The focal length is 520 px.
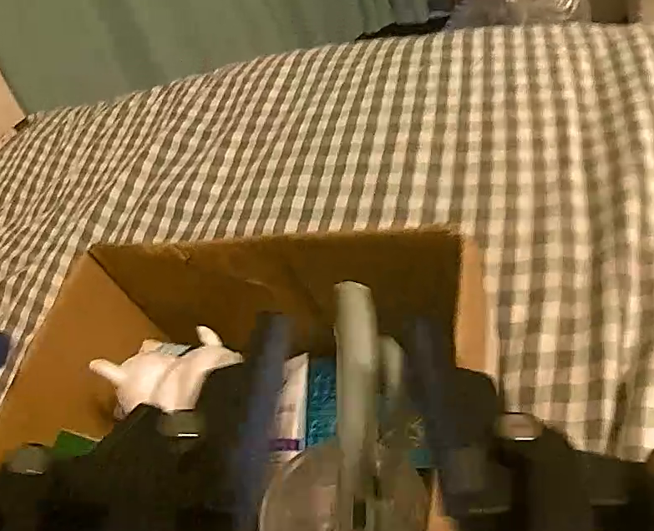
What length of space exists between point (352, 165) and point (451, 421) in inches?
12.33

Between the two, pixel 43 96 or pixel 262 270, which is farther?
pixel 43 96

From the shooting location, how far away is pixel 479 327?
0.633ft

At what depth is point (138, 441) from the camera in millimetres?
83

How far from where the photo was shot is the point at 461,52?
41.5 cm

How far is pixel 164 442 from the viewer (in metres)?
0.08

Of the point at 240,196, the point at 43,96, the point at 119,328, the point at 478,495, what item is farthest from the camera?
the point at 43,96

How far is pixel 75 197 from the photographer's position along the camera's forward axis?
0.53 meters

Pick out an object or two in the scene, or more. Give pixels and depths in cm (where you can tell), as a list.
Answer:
- open cardboard box (266, 253): 24.0 cm
- clear disc (324, 520)
- white animal figurine (165, 374): 26.5 cm

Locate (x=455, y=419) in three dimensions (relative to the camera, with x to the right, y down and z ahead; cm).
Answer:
(2.4, 3.0, 9.2)

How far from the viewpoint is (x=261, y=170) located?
427 millimetres

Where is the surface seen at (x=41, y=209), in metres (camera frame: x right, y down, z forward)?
(-0.343, -0.057, 0.548)

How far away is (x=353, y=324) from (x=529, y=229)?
202mm

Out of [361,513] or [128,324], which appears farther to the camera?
[128,324]

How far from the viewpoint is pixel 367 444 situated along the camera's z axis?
0.435 feet

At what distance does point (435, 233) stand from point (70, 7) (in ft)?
3.28

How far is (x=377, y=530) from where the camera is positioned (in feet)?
0.41

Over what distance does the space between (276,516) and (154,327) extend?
19.1 cm
